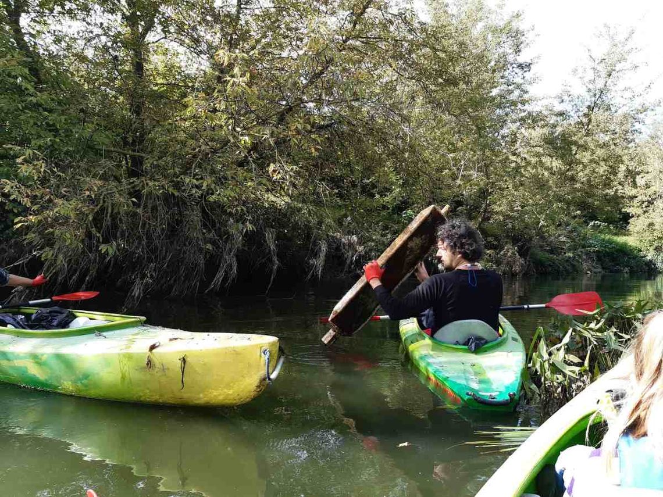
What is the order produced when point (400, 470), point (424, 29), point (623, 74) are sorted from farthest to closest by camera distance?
point (623, 74) > point (424, 29) > point (400, 470)

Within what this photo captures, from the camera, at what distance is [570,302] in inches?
189

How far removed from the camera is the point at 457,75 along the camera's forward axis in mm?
10898

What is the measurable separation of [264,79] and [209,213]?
2.49 metres

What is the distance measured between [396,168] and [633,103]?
21.8 m

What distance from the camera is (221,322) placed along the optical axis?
720 centimetres

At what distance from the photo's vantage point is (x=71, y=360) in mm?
3850

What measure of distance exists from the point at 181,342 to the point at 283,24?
658 centimetres

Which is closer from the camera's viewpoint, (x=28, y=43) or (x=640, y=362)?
(x=640, y=362)

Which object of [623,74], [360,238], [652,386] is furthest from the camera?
[623,74]

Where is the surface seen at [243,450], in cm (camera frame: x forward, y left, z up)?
(304, 54, -125)

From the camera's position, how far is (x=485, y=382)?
11.4ft

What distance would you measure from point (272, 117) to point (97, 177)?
2.58m

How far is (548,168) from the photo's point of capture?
59.6ft

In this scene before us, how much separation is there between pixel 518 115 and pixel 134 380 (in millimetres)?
17336

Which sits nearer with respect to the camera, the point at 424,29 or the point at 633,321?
the point at 633,321

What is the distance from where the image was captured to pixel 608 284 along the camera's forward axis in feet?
51.5

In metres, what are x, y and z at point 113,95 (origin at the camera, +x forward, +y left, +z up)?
(7.72, 3.43, 2.40)

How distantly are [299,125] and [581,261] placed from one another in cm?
1833

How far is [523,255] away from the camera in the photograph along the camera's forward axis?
18328mm

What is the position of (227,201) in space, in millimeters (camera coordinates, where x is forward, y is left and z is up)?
(7332, 1546, 702)

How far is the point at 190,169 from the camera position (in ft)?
24.7

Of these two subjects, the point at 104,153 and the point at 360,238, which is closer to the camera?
the point at 104,153
